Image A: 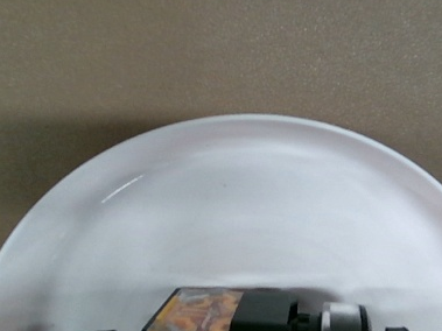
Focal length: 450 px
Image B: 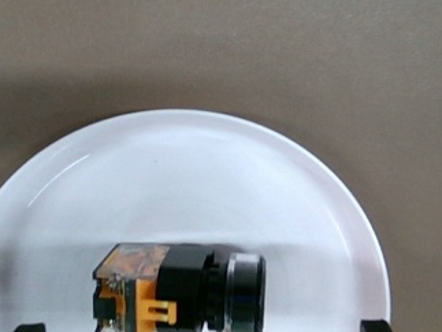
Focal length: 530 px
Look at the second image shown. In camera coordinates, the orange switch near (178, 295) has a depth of 0.205 meters.
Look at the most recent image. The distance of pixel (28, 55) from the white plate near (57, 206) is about 0.065 meters.
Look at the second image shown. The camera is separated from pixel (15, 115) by 0.226 meters.
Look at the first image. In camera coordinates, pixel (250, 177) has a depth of 0.152 meters.
